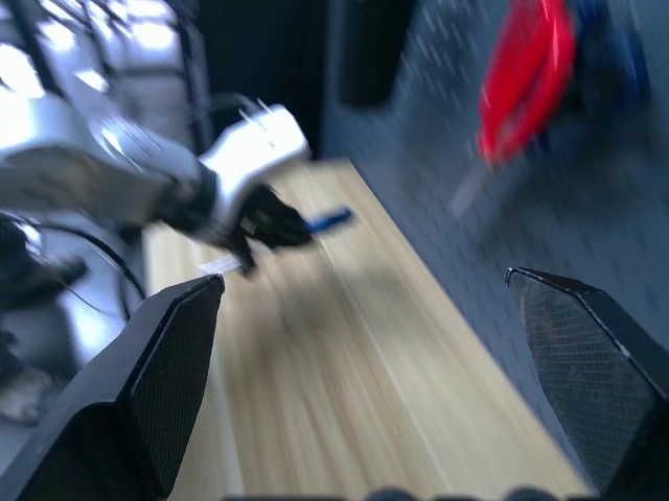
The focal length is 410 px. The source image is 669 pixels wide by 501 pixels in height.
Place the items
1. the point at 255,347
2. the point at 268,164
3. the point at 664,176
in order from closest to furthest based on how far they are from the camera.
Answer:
the point at 664,176
the point at 268,164
the point at 255,347

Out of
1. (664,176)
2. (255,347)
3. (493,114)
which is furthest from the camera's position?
(255,347)

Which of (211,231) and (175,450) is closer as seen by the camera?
(175,450)

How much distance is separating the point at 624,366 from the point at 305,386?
294 millimetres

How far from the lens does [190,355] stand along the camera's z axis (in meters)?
0.083

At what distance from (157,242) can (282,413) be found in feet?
0.804

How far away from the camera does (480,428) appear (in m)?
0.318

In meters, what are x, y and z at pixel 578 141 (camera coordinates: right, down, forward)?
(0.149, -0.065, 0.244)

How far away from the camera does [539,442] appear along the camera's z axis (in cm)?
31.2

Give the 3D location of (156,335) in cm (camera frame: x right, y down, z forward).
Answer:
(-3.0, 1.5, 7.2)

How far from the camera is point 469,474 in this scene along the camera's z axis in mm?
292

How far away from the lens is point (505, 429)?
1.044ft

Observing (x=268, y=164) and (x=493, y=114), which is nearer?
(x=493, y=114)

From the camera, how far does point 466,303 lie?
39.0 cm

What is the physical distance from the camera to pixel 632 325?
0.072 metres

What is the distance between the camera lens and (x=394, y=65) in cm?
33.7

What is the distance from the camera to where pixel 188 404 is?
8.0cm

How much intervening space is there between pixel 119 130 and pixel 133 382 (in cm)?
24.4

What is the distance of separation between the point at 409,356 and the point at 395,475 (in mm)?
102

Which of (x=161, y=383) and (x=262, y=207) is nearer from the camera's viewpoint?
(x=161, y=383)

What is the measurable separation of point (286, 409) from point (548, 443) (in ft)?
0.663

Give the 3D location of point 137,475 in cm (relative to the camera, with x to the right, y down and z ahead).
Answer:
(-3.1, 3.7, 6.7)

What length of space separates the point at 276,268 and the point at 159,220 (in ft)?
0.522
